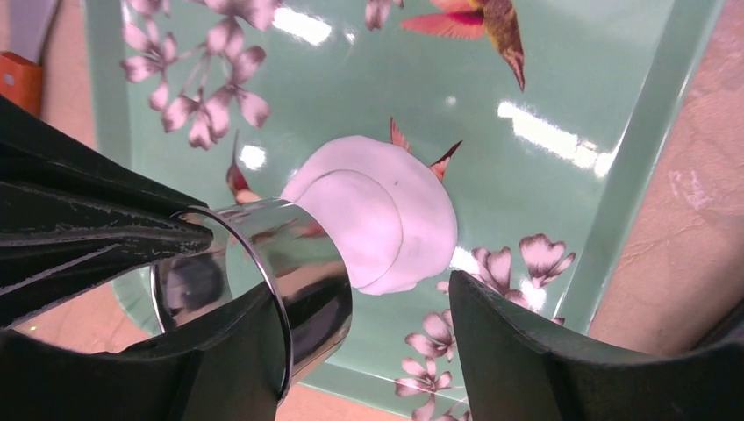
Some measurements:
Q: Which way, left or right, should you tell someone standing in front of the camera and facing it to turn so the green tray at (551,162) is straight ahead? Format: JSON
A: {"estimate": "left"}
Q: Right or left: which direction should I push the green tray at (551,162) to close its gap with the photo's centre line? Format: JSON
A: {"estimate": "left"}
